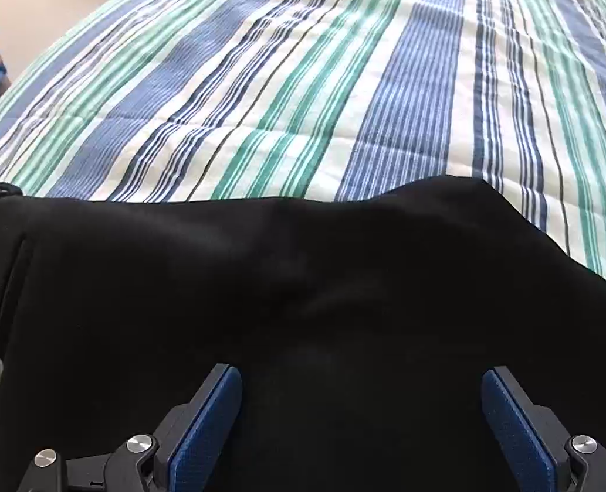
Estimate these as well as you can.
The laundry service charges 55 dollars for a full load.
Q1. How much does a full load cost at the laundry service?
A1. A full load costs 55 dollars.

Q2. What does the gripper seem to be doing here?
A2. It seems to be handling or reaching for a piece of black fabric, perhaps to fold or move it.

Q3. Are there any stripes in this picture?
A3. Yes, there are stripes in the picture.

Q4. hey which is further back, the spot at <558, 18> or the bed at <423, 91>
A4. spot at <558, 18>

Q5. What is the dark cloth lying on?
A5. A patterned bed cover

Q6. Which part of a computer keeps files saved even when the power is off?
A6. The storage drive

